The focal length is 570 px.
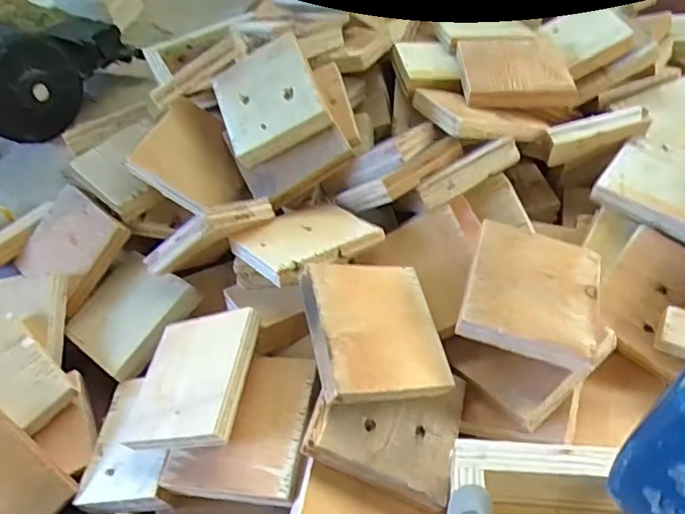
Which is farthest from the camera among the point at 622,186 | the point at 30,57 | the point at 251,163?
the point at 30,57

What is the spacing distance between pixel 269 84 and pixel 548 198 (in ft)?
0.85

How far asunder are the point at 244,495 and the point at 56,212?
317 mm

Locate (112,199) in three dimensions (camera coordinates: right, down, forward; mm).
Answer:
(-197, -49, 485)

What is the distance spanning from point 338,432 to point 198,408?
8.9cm

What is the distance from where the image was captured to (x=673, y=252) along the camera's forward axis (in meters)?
0.41

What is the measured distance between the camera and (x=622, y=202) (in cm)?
42.4

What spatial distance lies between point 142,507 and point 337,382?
0.16 m

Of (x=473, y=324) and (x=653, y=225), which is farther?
(x=653, y=225)

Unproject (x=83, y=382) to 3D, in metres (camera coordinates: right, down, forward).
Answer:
(-0.205, 0.099, 0.448)

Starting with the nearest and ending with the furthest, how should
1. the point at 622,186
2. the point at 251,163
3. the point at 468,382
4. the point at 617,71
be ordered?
the point at 468,382 < the point at 622,186 < the point at 251,163 < the point at 617,71

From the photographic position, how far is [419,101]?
0.51 meters

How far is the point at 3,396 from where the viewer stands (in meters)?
0.41

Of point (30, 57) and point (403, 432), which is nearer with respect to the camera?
point (403, 432)

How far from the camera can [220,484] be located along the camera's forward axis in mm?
339

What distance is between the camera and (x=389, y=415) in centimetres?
35.1

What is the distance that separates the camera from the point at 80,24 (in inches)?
28.26

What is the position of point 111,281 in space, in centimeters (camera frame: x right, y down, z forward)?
(-20.3, 2.2, 49.7)

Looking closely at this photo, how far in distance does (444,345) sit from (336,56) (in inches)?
11.94

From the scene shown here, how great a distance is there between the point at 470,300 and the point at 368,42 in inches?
12.31

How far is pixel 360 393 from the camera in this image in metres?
0.33

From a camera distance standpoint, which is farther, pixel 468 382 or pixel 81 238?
pixel 81 238

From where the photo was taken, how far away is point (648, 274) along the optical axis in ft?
1.32
